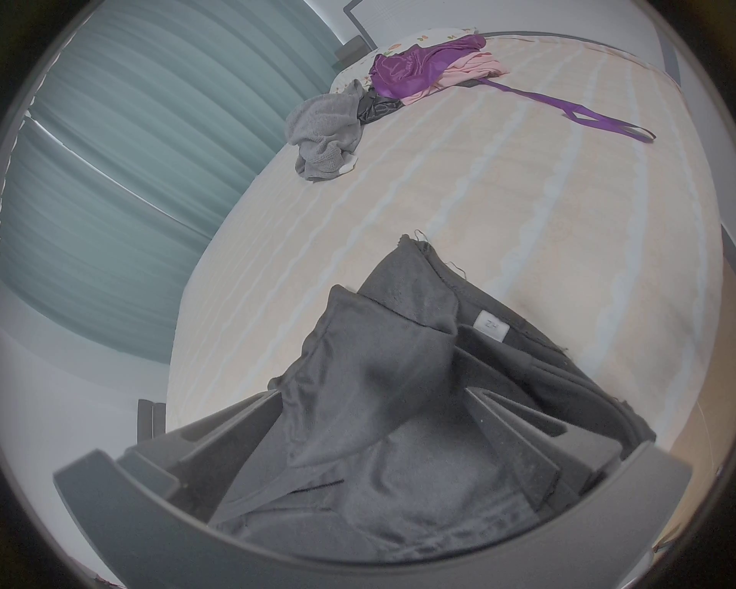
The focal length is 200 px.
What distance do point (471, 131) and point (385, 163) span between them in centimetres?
12.3

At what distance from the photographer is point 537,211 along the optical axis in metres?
0.12

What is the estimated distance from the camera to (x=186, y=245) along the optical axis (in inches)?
46.44

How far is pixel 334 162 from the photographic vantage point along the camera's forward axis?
0.28m

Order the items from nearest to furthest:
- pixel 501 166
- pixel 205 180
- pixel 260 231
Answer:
pixel 501 166 < pixel 260 231 < pixel 205 180

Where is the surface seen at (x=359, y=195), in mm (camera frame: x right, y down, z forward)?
(-10, -131, 248)

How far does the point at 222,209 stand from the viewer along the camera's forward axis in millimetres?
1186

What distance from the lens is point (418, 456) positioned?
97mm

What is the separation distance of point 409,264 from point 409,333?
0.05 m

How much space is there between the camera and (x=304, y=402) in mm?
157

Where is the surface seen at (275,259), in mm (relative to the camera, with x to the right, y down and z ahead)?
(-154, -59, 313)

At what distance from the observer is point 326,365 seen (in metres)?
0.17

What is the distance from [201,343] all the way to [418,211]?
0.59 meters

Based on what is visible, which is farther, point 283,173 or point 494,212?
point 283,173

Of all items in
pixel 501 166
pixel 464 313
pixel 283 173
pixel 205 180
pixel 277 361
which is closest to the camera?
pixel 464 313

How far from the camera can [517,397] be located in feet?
0.28

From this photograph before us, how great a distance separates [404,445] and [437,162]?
0.889 ft

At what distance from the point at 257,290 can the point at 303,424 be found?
0.786 feet

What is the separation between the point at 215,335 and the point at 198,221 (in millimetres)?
1331

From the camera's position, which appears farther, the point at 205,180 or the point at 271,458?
the point at 205,180

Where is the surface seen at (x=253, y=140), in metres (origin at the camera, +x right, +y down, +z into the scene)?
(-0.774, -1.039, 1.016)

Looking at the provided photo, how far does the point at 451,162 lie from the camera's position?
18.6cm

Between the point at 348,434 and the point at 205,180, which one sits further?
the point at 205,180
